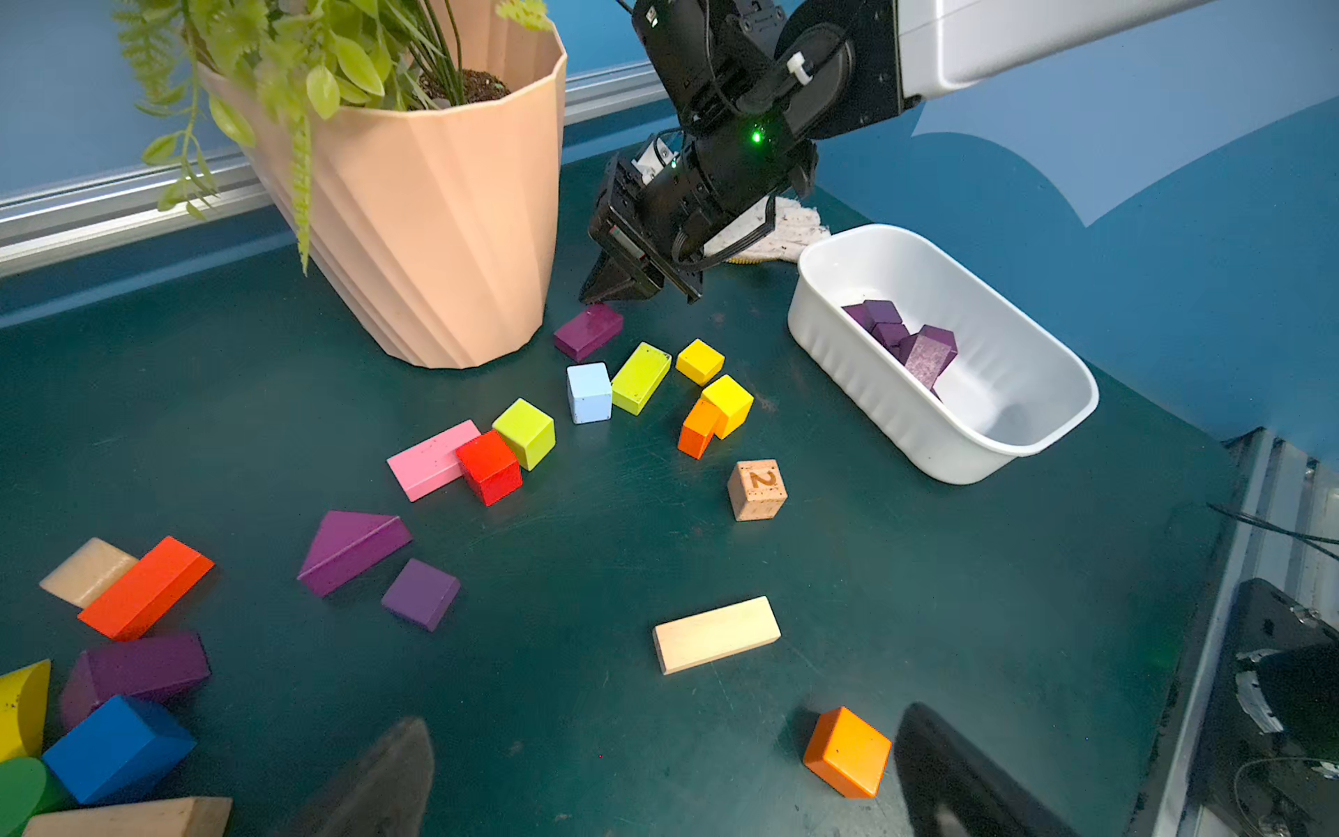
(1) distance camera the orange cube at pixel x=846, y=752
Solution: Depth: 242 millimeters.
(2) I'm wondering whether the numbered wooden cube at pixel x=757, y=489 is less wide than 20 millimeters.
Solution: no
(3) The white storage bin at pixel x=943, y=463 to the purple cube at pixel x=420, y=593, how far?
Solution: Just about 372 millimeters.
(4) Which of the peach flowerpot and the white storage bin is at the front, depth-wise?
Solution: The peach flowerpot is closer.
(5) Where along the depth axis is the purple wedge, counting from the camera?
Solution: It's about 264 millimeters away.
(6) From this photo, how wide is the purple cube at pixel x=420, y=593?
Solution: About 34 millimeters.
